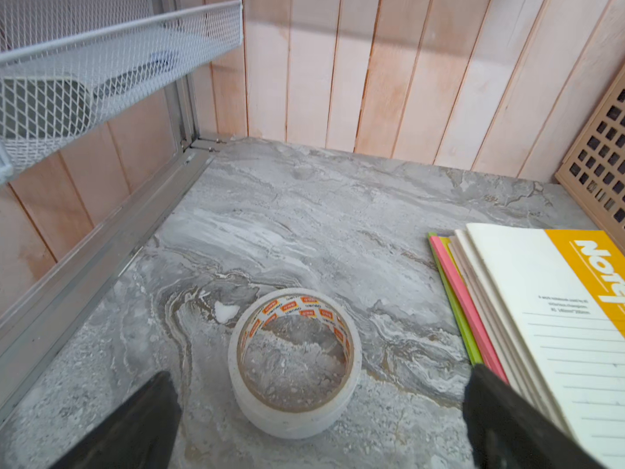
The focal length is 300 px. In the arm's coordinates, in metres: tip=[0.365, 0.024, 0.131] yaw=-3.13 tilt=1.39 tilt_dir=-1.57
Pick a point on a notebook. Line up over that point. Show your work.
Notebook: pixel (591, 330)
Spot straight below the gripper: below the picture
Gap right in the picture ~ 0.206 m
Gap up in the picture ~ 0.078 m
Picture right, in the arm's axes = (cos(yaw), sin(yaw)) = (cos(-3.13), sin(-3.13)) = (-1.000, -0.012)
Picture up, in the arm's axes = (-sin(yaw), cos(yaw)) = (0.012, -1.000)
Move = gap right * picture right + gap up * picture up = 0.206 * (-1.000, -0.012) + 0.078 * (0.012, -1.000) = (-0.205, -0.080) m
New position = tip + move = (0.365, 0.024) + (-0.205, -0.080) = (0.160, -0.056) m
Distance to move = sqrt((-0.205)**2 + (-0.080)**2) = 0.220 m
Lined up to begin with (within 0.02 m)? 0.220 >= 0.02, so no
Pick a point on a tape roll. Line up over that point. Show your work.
Tape roll: pixel (295, 371)
Spot straight below the gripper: below the picture
Gap right in the picture ~ -0.009 m
Gap up in the picture ~ 0.061 m
Picture right, in the arm's axes = (cos(yaw), sin(yaw)) = (cos(-3.13), sin(-3.13)) = (-1.000, -0.012)
Picture up, in the arm's axes = (-sin(yaw), cos(yaw)) = (0.012, -1.000)
Move = gap right * picture right + gap up * picture up = -0.009 * (-1.000, -0.012) + 0.061 * (0.012, -1.000) = (0.010, -0.061) m
New position = tip + move = (0.365, 0.024) + (0.010, -0.061) = (0.375, -0.037) m
Distance to move = sqrt(0.010**2 + (-0.061)**2) = 0.062 m
Lined up to begin with (within 0.02 m)? 0.062 >= 0.02, so no
